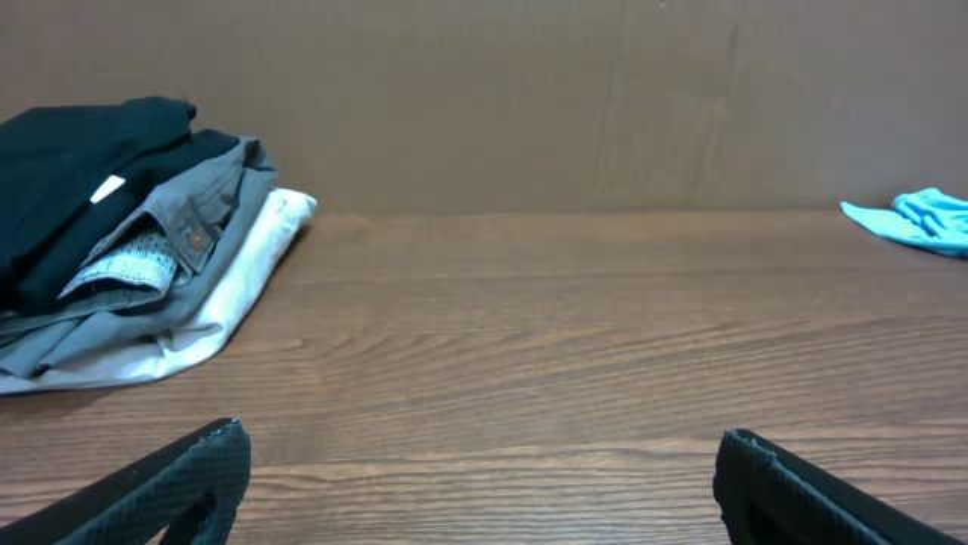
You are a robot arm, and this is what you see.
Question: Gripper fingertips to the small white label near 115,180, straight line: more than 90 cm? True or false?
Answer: false

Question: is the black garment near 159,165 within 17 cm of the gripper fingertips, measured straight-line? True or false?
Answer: false

